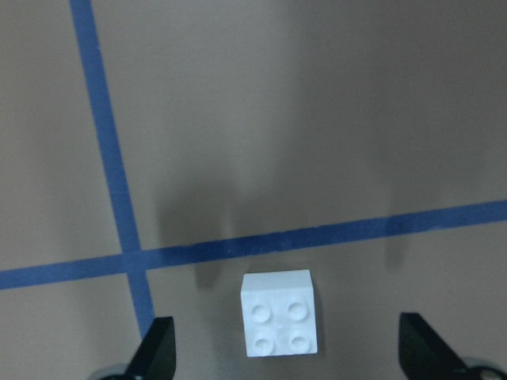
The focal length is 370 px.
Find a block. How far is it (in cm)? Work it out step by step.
Pixel: (277, 298)
Edge pixels: (275, 272), (281, 354)
Apparent size = sqrt((281 - 275)**2 + (354 - 272)**2) = 82 px
Physical size ~ 3.6 cm
Distance from the camera = focal length * physical size / apparent size = 370 * 3.6 / 82 = 16.2 cm
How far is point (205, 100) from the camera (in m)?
0.17
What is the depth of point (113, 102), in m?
0.17
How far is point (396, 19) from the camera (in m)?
0.16
